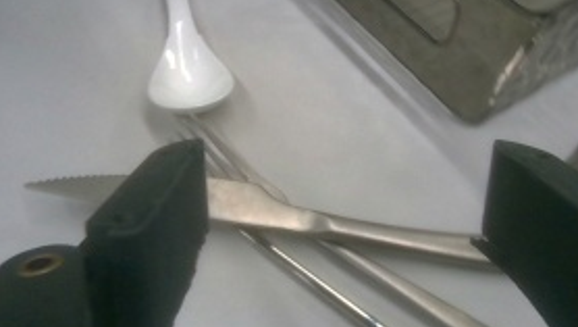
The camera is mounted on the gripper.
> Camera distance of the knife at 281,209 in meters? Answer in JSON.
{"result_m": 0.195}
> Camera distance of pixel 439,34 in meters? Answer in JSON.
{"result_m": 0.235}
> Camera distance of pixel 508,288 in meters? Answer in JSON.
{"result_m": 0.194}
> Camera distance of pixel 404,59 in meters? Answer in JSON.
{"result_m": 0.259}
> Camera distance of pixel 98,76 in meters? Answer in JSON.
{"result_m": 0.249}
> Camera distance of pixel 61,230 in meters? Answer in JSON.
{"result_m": 0.199}
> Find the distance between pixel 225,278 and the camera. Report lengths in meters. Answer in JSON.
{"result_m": 0.191}
